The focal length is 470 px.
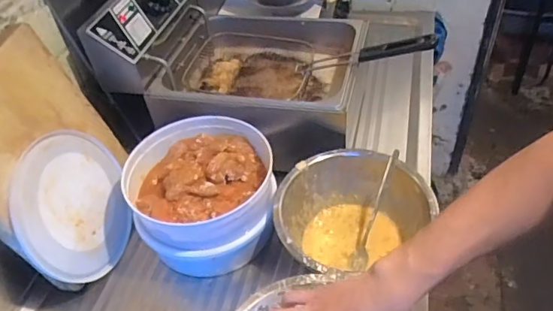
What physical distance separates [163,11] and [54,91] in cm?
25.0

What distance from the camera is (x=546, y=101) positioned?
2.235 metres

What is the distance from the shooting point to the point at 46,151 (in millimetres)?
630

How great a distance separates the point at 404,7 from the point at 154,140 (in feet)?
2.899

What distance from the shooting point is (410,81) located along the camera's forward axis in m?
0.752

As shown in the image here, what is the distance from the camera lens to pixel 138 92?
2.539 feet

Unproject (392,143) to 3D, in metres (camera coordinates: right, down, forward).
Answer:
(0.209, -0.021, 0.848)

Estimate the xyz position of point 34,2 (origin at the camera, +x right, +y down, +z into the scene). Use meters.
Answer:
(-0.352, -0.222, 0.684)

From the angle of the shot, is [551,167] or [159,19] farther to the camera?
[159,19]

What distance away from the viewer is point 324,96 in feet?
2.708

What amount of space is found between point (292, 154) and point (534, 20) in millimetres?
1846

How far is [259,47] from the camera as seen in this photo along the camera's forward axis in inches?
36.10

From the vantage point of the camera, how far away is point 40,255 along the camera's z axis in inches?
23.28

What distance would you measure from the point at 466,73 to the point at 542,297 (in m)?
0.707

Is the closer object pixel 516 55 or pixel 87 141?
pixel 87 141

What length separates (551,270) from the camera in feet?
4.578

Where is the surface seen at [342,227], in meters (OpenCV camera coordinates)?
(0.100, 0.109, 0.714)

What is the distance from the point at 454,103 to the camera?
4.901 feet

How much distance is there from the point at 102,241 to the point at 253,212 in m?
0.237

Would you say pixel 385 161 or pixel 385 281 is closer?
pixel 385 281

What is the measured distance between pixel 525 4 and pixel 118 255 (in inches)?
82.15

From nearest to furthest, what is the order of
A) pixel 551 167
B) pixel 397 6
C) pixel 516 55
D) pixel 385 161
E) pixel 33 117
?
pixel 551 167
pixel 33 117
pixel 385 161
pixel 397 6
pixel 516 55

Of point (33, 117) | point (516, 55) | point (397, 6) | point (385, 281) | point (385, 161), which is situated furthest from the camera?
point (516, 55)
